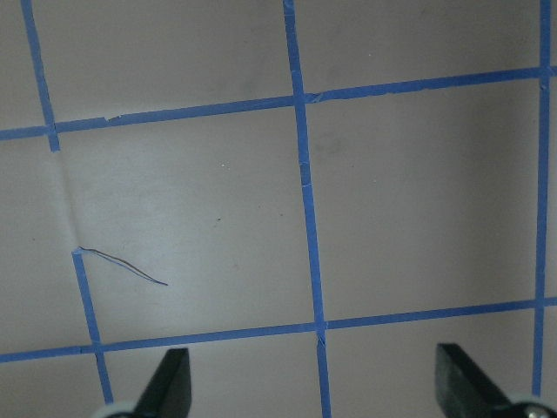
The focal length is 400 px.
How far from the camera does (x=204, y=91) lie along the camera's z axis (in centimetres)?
39.2

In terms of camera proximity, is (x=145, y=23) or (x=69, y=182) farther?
(x=69, y=182)

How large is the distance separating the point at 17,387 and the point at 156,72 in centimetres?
38.5

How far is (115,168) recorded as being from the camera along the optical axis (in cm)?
40.7

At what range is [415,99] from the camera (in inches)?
15.50

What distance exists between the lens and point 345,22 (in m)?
0.38

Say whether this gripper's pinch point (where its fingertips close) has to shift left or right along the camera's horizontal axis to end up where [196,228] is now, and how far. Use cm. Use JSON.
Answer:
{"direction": "left", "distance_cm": 9.9}

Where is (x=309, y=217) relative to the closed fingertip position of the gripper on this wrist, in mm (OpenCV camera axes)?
(18, -49, 258)

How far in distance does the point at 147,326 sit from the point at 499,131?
0.42 m

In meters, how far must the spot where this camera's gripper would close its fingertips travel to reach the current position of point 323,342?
0.30

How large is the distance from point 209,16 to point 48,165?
21.6cm

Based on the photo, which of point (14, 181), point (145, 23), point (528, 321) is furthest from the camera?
point (528, 321)

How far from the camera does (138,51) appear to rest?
384 mm

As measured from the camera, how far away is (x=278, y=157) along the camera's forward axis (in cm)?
40.5

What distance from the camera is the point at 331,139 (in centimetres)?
40.2

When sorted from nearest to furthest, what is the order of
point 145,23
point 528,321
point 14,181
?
point 145,23 → point 14,181 → point 528,321

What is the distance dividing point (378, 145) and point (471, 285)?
7.18 inches

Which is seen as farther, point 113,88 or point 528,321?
point 528,321

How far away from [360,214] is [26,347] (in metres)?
0.40

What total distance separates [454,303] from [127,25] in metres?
0.43

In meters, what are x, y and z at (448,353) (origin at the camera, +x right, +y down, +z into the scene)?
(0.056, 0.048, 0.136)

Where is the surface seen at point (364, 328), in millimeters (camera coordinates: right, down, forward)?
(92, 131, 444)

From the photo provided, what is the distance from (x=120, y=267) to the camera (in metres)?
0.43

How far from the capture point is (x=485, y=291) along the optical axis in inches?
17.11

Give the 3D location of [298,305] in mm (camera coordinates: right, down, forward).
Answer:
(20, 104, 438)

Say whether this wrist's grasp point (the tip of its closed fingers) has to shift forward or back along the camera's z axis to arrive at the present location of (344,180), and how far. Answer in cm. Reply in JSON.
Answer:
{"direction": "forward", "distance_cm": 25.0}

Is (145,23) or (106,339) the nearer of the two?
(145,23)
